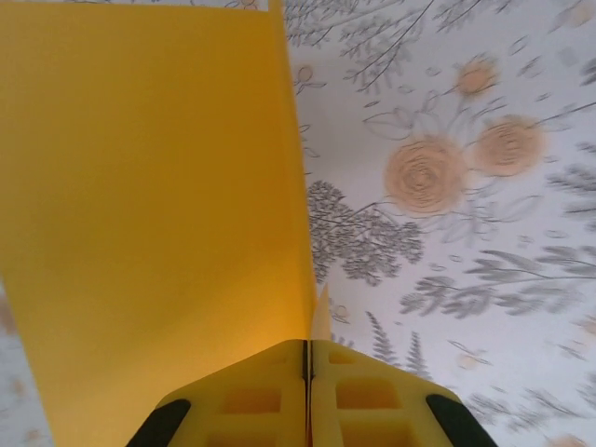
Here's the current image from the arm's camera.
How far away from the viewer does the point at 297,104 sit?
211 mm
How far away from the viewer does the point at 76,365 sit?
114 mm
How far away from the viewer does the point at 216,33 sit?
122 mm
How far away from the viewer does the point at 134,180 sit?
113 mm
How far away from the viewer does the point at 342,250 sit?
214 mm
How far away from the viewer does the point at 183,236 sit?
118 mm
